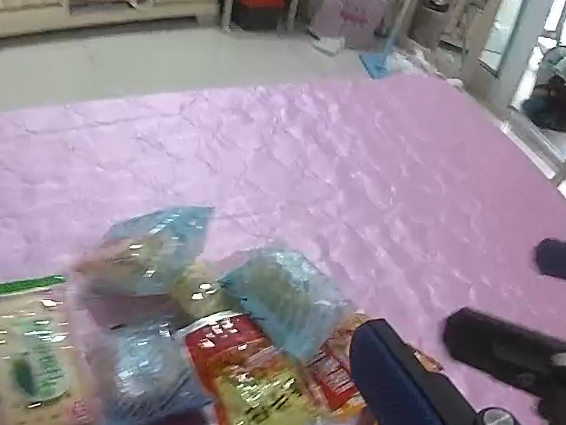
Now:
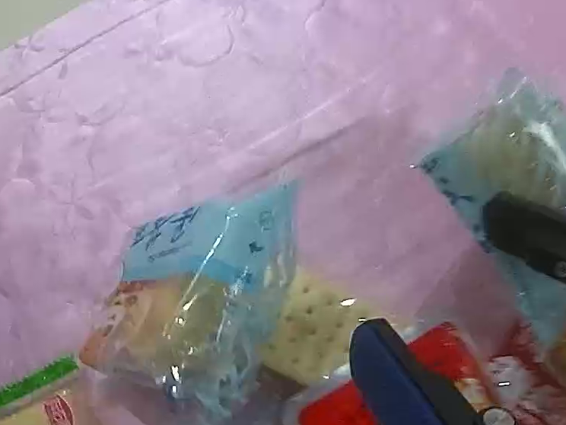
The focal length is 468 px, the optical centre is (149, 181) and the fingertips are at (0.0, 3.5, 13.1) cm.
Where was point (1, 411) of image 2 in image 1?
[4, 295]
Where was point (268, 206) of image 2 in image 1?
[198, 212]
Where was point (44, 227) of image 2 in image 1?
[61, 211]
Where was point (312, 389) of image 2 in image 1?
[194, 324]
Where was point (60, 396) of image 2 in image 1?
[48, 294]
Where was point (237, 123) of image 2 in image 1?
[188, 193]
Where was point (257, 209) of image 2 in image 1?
[191, 213]
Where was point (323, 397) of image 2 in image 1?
[198, 329]
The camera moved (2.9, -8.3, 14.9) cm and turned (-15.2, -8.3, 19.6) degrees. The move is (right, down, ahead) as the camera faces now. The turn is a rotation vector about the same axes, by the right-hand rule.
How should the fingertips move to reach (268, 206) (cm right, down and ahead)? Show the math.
Match in image 1: (198, 212)
Lens distortion: small
With the camera's turn undone = (198, 212) rotated by (15.2, 8.3, -19.6) degrees = (255, 57)
Disparity in y = 57 - 206 = -149 px
Pixels from centre = 57 - 181 = -124 px
Depth = (focal length · move down - pixels from centre · move ahead) / disparity = (468 · (-8.3) - (-124) · 14.9) / (-149) = (-3884.4 - (-1847.6)) / (-149) = -2036.8 / (-149) = 13.7 cm
Right of the camera = (x - centre x) · depth / focal length = (268 - 149) · 13.7 / 468 = 3.5 cm
Down from the camera = (y - centre y) · depth / focal length = (206 - 181) · 13.7 / 468 = 0.7 cm
From the fingertips = (right, down, depth) - fingertips = (3.5, 0.7, 13.7) - (0.0, 3.5, 13.1) = (3.5, -2.8, 0.6) cm
Between the fingers? no
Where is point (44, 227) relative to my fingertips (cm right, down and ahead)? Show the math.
Match in image 1: (61, 211)
Lens distortion: small
With the camera's turn undone = (61, 211) rotated by (15.2, 8.3, -19.6) degrees = (122, 105)
Disparity in y = 105 - 227 = -122 px
Pixels from centre = 105 - 181 = -76 px
Depth = (focal length · move down - pixels from centre · move ahead) / disparity = (468 · (-8.3) - (-76) · 14.9) / (-122) = (-3884.4 - (-1132.4)) / (-122) = -2752 / (-122) = 22.6 cm
Right of the camera = (x - centre x) · depth / focal length = (44 - 149) · 22.6 / 468 = -5.1 cm
Down from the camera = (y - centre y) · depth / focal length = (227 - 181) · 22.6 / 468 = 2.2 cm
From the fingertips = (right, down, depth) - fingertips = (-5.1, 2.2, 22.6) - (0.0, 3.5, 13.1) = (-5.1, -1.3, 9.5) cm
Between the fingers? no
